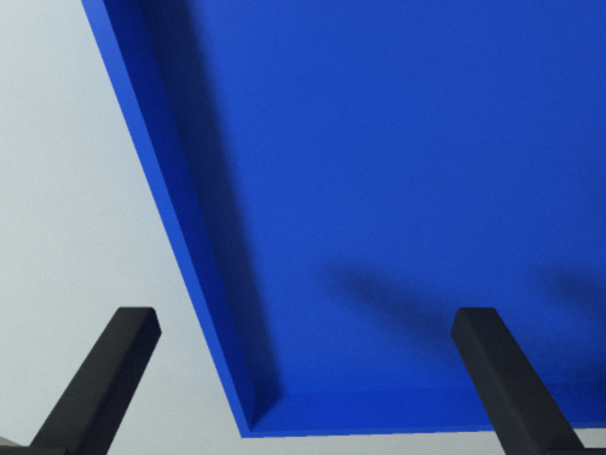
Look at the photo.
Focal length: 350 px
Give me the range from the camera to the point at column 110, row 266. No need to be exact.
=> 19cm
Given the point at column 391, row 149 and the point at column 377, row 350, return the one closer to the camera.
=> the point at column 391, row 149
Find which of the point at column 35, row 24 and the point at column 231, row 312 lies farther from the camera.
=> the point at column 231, row 312
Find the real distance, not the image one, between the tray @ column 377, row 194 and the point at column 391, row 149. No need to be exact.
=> 2cm
